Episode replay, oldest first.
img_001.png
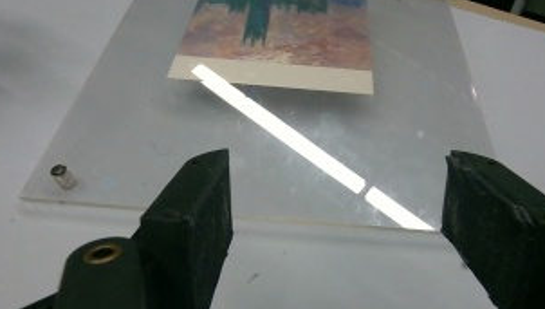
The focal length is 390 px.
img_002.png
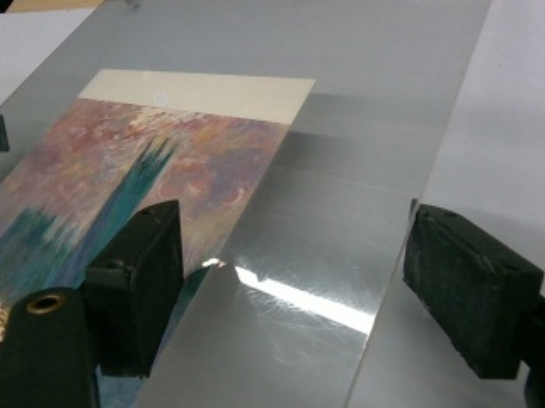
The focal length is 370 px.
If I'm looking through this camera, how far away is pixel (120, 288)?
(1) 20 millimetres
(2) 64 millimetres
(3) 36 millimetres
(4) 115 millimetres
(2) 64 millimetres
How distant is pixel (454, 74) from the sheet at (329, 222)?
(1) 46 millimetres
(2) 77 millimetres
(2) 77 millimetres
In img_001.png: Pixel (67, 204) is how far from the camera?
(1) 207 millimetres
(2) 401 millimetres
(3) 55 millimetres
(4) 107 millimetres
(1) 207 millimetres
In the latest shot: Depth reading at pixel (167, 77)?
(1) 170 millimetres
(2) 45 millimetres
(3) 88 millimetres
(1) 170 millimetres
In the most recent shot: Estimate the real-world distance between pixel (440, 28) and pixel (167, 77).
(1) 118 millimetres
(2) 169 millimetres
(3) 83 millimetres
(1) 118 millimetres
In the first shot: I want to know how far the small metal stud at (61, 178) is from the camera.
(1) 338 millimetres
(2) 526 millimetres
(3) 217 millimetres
(3) 217 millimetres
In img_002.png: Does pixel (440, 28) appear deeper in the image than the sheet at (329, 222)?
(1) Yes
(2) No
(1) Yes
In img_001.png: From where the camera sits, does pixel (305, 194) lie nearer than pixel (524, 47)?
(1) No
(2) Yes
(2) Yes
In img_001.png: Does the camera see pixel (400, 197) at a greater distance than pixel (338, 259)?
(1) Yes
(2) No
(1) Yes
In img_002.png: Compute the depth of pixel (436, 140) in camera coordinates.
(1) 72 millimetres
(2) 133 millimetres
(2) 133 millimetres
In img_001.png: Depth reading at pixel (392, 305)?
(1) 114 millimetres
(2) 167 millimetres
(2) 167 millimetres
